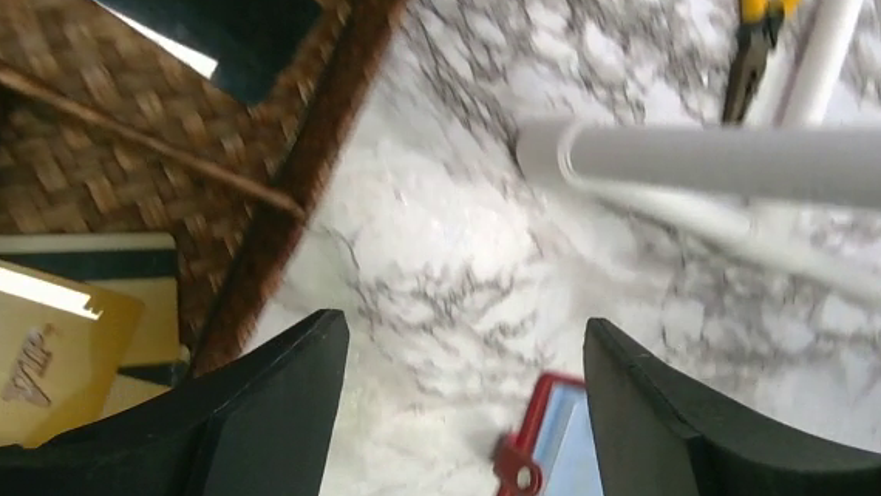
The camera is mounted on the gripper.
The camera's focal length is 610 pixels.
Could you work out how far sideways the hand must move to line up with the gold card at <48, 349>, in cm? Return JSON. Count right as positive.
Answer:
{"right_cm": -16.2}
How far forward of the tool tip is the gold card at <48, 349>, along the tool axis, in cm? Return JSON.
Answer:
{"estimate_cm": 3.9}
